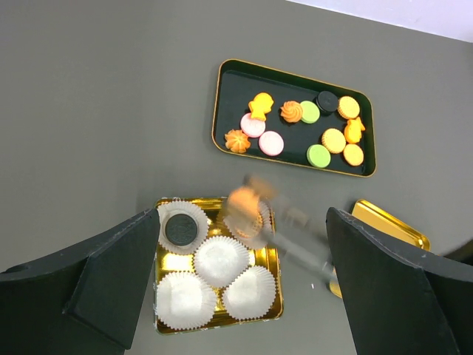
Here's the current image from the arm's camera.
Of two statements, 'the round orange cookie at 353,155 is left of the centre' and 'the round orange cookie is right of the centre', which is true, the second or the first? Answer in JSON.
Answer: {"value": "the second"}
When sorting by increasing size, is it an error if the round orange cookie comes later than the black tray at 242,79? Answer in JSON.
Answer: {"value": "yes"}
True or false: the round orange cookie is not smaller than the black tray at 242,79 in real life? Answer in JSON.
Answer: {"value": "false"}
